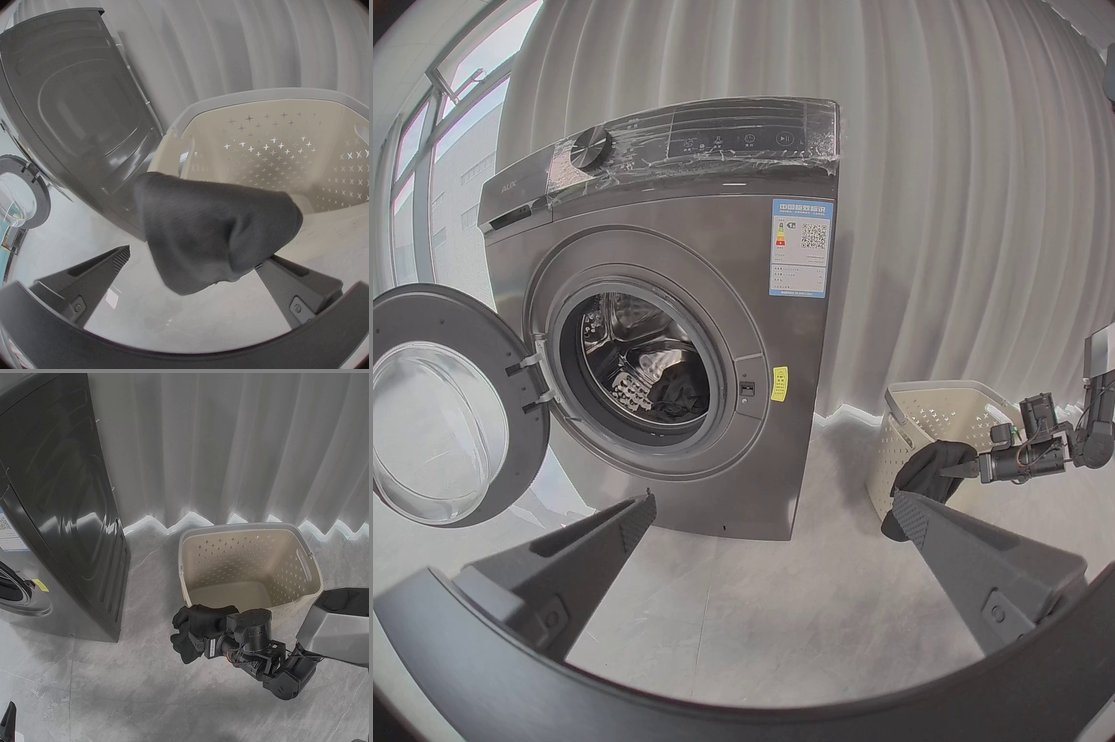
> The spot at (725, 498) to the dark garment seen at (676, 388), how far? Reply in plain English.
Estimated: 10.3 inches.
> Tell me the distance between the camera and the dark garment seen at (676, 388). Reply in plain English.
22.0 inches from the camera.
> Is distance camera to the spot at (735, 289) smaller than 28 inches? (Y/N)
Y.
> What's the additional depth of the spot at (925, 277) compared with the spot at (739, 397)? Reply in plain English.
That's about 13.4 inches.
> Is the spot at (725, 331) farther from the camera than the spot at (653, 584)? (Y/N)
N.
> Need depth of the spot at (725, 498) from the camera. Reply in plain English.
19.2 inches, roughly.
> So how far away from us is the spot at (763, 363) in this picture? Reply in plain English.
Depth: 13.2 inches.
> Quick check: how far is the spot at (735, 289) from the spot at (925, 277)? Reply in plain English.
About 31.5 inches, straight-line.
